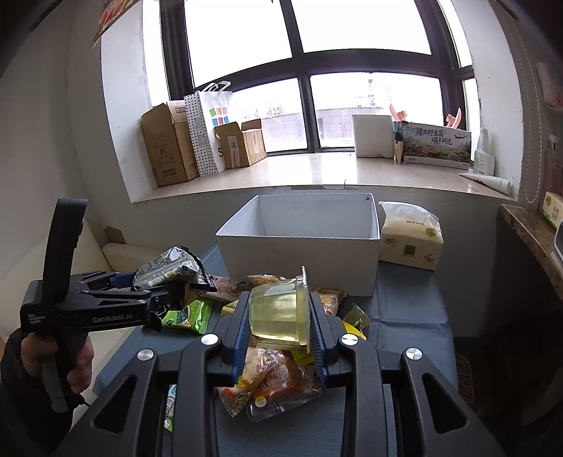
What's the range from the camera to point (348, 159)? 76.1 cm
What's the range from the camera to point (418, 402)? 4.1 cm
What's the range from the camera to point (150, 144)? 84.0 cm
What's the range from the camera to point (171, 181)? 92.5 cm
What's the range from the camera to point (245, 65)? 86.6 cm
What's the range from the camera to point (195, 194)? 67.9 cm
